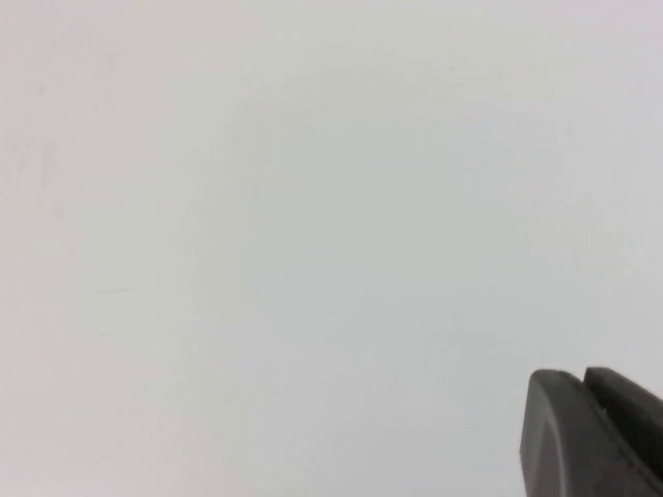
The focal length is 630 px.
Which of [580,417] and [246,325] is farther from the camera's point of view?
[246,325]

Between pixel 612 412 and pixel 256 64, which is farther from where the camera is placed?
pixel 256 64

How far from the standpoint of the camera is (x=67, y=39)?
34.6 cm

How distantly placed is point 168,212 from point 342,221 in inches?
3.75

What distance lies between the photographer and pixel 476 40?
0.348 meters

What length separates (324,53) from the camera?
1.138ft

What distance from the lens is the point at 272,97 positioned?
347mm

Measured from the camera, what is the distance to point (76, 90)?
0.346 m

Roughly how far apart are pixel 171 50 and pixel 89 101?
53mm

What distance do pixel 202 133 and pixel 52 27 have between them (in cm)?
9.9

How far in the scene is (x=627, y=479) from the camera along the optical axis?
0.078 m

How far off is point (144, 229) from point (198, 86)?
0.084 meters

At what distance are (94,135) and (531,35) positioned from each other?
0.245m

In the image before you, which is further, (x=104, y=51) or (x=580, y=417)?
(x=104, y=51)

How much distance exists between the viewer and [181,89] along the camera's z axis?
34.6 centimetres

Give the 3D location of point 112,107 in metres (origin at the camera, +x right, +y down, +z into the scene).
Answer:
(-0.121, -0.080, 0.346)

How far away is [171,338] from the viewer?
0.344 meters

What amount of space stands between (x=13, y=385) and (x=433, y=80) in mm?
281

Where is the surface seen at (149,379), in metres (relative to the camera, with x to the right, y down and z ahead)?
(-0.100, 0.068, 0.343)

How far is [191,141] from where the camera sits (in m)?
0.346

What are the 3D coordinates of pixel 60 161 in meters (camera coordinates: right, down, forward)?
(-0.149, -0.051, 0.345)
